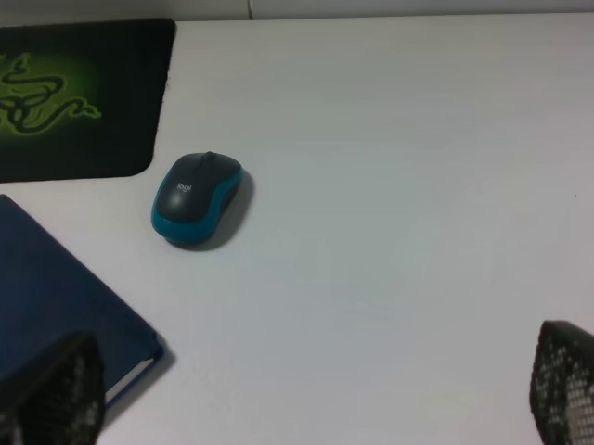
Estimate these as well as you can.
**Question:** Estimate how far point (129, 378) lies from point (39, 383) in the physical scene.
**Answer:** 29.8 cm.

**Question:** Tell me if the mouse at (197, 197) is beyond 70 cm from the camera. True or false?
**Answer:** False.

**Question:** Camera distance of the notebook at (56, 288)?
**Answer:** 42.0 cm.

**Question:** I'm trying to figure out if point (444, 171) or point (129, 378) is closer to the camera. Which?
**Answer:** Point (129, 378).

**Question:** Which is the more faraway one, point (46, 310) or point (156, 134)?
**Answer:** Point (156, 134).

**Question:** Point (39, 383) vs point (497, 331): is the first one nearer the camera? True or false?
**Answer:** True.

**Question:** Work out how far point (535, 312) is from the camera's viewpoint.
**Answer:** 39.3 cm.

